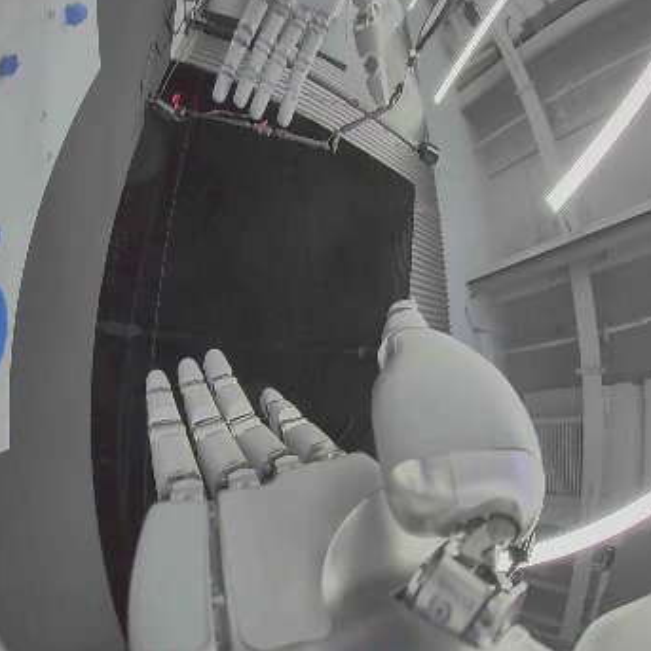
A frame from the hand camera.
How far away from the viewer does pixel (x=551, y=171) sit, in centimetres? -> around 141.5 cm
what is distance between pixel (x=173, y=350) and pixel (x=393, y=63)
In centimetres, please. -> around 259.4 cm
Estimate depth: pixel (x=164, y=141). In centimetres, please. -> around 75.3 cm
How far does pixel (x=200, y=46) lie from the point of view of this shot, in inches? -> around 29.1 in
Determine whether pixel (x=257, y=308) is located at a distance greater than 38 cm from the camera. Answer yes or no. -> yes
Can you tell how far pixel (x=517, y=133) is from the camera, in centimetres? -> around 197.9 cm
